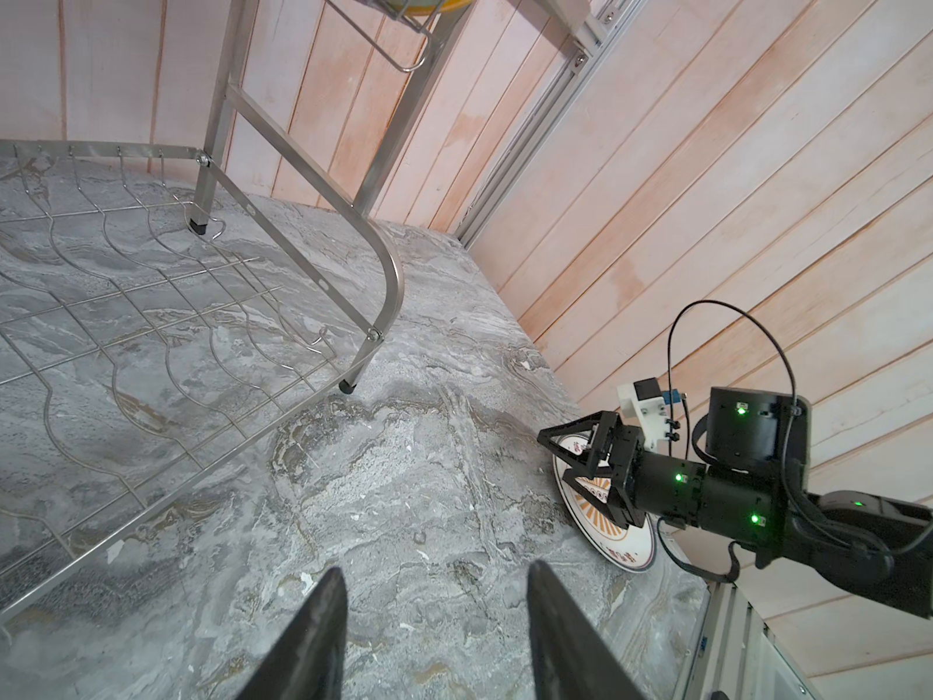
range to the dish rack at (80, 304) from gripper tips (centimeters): 35
